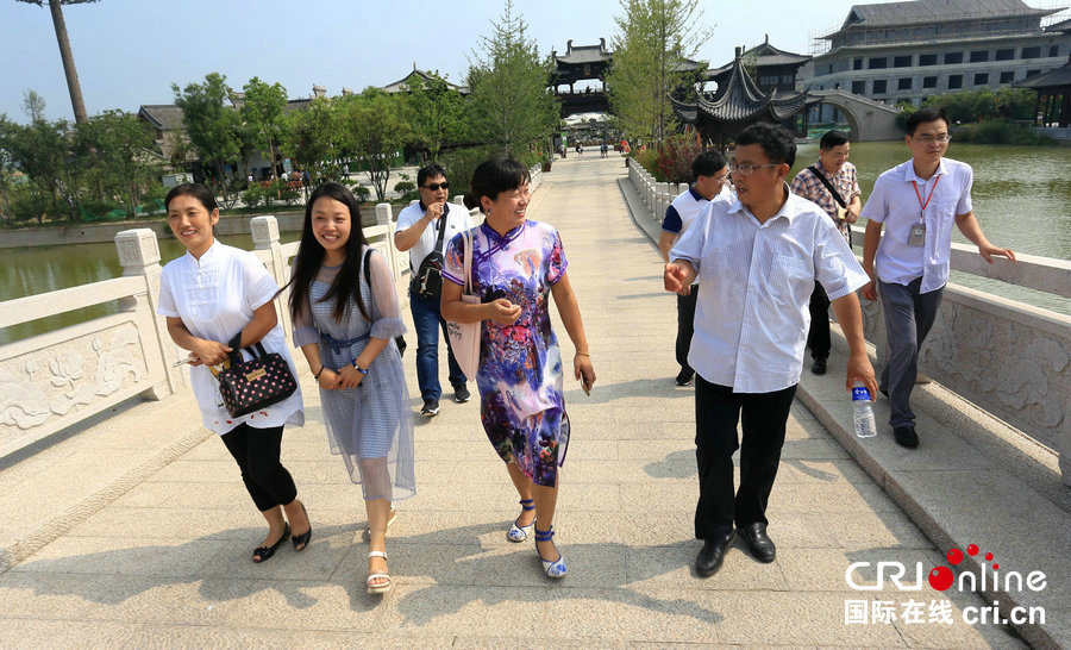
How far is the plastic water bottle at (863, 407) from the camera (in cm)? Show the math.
Opposite edges: (859, 382), (866, 438)
True span ≈ 22.6 cm
Span in pixels = √((866 − 859)² + (438 − 382)²) = 56 px
Focal length ≈ 630 px
Distance = focal length × true span / span in pixels = 630 × 22.6 / 56 = 254.2 cm
